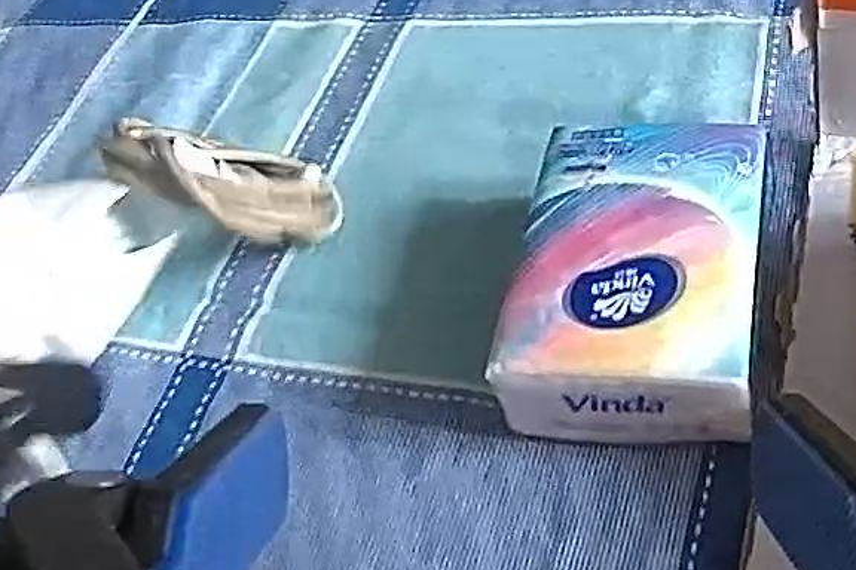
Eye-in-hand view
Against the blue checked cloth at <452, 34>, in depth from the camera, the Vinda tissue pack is closer.
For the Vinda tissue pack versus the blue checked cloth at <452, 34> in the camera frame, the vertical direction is down.
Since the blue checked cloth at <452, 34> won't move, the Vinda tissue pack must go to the left in the image to meet it.
